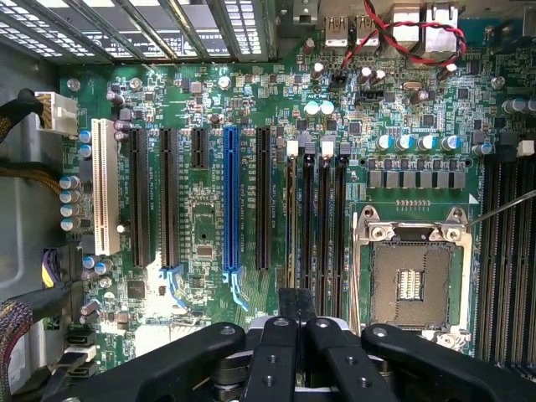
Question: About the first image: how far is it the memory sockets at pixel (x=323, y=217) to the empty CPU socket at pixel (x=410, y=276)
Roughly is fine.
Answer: 7 cm

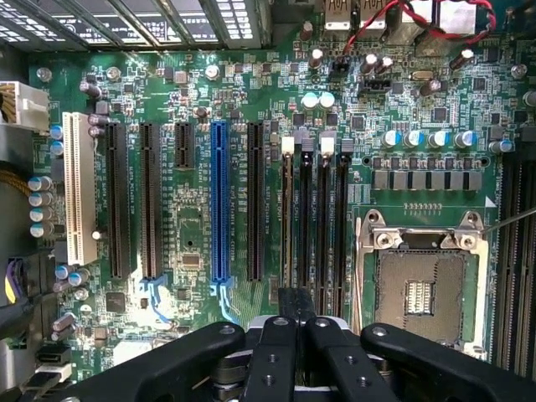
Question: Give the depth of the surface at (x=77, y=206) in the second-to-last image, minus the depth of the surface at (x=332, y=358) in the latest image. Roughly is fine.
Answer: 13 cm

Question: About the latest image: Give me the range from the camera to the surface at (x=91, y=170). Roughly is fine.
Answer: 19 cm

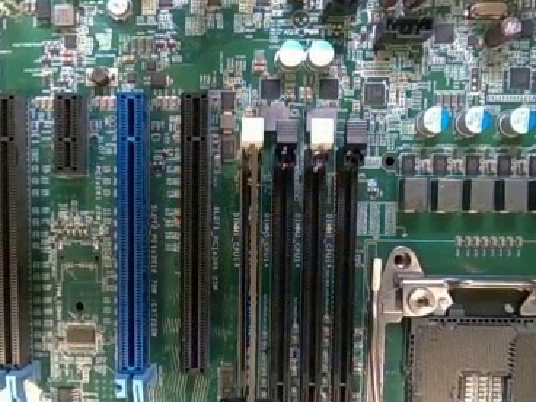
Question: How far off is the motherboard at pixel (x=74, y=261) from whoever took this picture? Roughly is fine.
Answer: 19 cm

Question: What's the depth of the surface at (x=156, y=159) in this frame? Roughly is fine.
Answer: 19 cm

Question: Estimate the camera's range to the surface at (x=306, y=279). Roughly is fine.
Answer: 19 cm

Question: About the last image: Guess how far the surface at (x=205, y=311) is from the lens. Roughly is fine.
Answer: 18 cm

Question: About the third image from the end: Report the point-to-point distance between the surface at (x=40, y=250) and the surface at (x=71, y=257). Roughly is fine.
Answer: 2 cm

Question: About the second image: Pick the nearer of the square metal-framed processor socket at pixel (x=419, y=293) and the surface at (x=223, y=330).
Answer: the surface at (x=223, y=330)

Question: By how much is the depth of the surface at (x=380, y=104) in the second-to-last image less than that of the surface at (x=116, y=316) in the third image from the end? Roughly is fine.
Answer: 4 cm

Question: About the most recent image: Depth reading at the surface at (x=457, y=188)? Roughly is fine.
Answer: 19 cm

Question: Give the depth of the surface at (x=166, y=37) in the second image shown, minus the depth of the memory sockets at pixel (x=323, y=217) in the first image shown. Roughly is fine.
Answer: -3 cm

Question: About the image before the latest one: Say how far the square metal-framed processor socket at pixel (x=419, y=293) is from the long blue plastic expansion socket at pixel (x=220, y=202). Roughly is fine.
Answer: 13 cm

